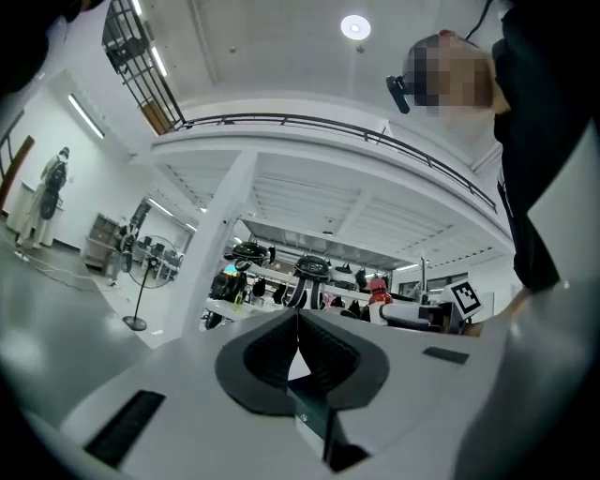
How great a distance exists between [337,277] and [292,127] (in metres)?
1.782

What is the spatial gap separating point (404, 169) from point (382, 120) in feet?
7.757

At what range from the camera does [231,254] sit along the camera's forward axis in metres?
1.111

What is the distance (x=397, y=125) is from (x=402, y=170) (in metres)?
2.383

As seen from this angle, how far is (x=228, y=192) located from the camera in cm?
122.5

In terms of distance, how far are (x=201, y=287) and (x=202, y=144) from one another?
1.873m

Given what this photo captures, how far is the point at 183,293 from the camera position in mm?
910

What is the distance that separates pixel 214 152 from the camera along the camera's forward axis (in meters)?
1.536

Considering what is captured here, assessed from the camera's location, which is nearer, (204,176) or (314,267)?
(314,267)

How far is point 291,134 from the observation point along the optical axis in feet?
4.666

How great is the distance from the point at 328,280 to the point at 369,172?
1.206m

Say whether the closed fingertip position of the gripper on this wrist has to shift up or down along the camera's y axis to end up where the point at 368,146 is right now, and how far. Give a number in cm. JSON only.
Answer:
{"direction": "up", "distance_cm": 113.1}

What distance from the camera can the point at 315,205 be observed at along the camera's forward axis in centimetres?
262.0

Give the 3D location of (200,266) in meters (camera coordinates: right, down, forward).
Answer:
(-0.774, 0.216, 0.988)

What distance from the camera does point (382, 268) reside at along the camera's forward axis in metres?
1.677

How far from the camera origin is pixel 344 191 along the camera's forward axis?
2052mm

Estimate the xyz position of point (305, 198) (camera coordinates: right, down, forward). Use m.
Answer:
(0.137, -0.746, 2.485)

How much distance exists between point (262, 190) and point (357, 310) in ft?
8.139

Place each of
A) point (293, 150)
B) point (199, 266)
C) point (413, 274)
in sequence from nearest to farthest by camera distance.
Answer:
point (199, 266), point (293, 150), point (413, 274)

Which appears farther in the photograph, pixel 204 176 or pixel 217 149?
pixel 204 176

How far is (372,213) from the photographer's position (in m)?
2.346

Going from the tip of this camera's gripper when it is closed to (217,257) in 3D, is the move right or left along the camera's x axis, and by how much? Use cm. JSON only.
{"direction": "left", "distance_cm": 70.3}

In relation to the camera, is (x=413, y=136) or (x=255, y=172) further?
(x=413, y=136)

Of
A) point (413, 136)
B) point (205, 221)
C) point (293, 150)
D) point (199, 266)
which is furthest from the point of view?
point (413, 136)

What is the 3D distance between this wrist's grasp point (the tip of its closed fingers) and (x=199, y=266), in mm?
1193

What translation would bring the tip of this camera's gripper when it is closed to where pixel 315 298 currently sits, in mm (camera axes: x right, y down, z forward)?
(121, 372, 860)

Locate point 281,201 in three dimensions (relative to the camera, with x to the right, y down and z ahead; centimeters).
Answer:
(-31.5, -77.1, 275.7)
